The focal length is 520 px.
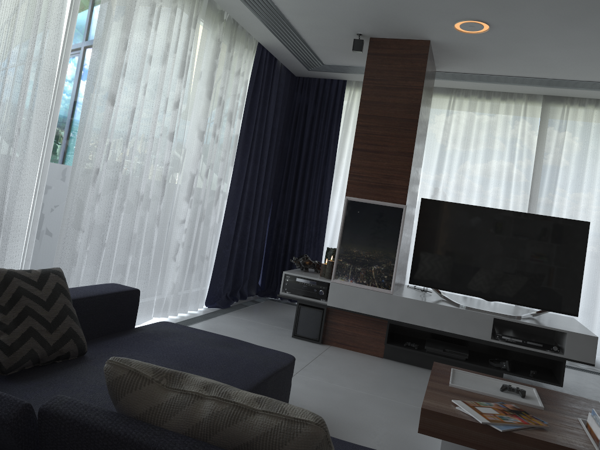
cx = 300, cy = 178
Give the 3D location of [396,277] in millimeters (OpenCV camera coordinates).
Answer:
(781, 795, 4170)

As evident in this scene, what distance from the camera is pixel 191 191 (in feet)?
13.6

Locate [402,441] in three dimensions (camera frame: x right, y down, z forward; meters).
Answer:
(0.50, 1.29, 2.54)

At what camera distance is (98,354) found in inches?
83.3

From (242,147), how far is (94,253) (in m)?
2.07

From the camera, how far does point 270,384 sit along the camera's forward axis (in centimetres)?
231

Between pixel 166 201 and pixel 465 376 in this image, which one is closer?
pixel 465 376

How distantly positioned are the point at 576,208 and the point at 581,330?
164 cm

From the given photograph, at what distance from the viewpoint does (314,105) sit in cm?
595

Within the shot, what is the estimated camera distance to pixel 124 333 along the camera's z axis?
2.56 m

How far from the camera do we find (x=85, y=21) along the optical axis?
3.20 m

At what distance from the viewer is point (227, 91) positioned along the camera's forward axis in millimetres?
4643

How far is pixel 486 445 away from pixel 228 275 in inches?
136

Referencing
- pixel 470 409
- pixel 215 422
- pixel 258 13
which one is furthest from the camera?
pixel 258 13

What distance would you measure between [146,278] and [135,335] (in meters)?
1.36

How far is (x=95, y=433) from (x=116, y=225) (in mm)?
2603

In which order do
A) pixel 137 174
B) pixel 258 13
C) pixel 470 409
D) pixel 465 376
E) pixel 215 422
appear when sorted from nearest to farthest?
1. pixel 215 422
2. pixel 470 409
3. pixel 465 376
4. pixel 137 174
5. pixel 258 13

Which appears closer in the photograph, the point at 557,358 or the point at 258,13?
the point at 557,358

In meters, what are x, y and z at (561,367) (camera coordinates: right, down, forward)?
(1.84, 1.32, 3.64)

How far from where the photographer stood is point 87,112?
9.86ft

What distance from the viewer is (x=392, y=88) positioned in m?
4.23

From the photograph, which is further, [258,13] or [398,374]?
[258,13]

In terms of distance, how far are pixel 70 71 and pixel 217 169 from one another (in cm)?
171
